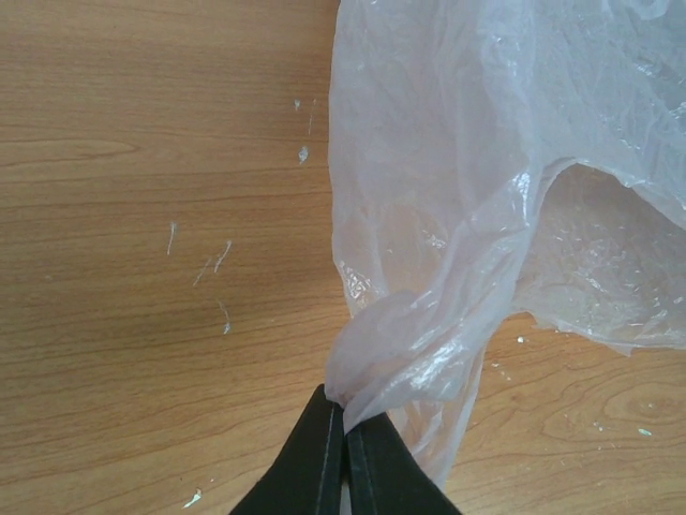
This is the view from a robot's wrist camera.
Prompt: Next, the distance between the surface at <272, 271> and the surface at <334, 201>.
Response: That's roughly 6.0 cm.

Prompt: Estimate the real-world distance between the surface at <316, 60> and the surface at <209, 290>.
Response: Somewhere around 18.1 cm.

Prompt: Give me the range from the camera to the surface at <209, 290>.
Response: 23.1 cm from the camera.

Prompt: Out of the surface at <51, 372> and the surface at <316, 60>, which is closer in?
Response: I'd say the surface at <51, 372>.

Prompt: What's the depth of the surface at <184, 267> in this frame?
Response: 23.1 cm or so.

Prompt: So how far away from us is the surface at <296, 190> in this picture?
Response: 26.3 cm.

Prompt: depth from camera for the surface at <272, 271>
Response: Looks like 24.4 cm.

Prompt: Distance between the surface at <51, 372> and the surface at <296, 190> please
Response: Around 16.1 cm, point to point.

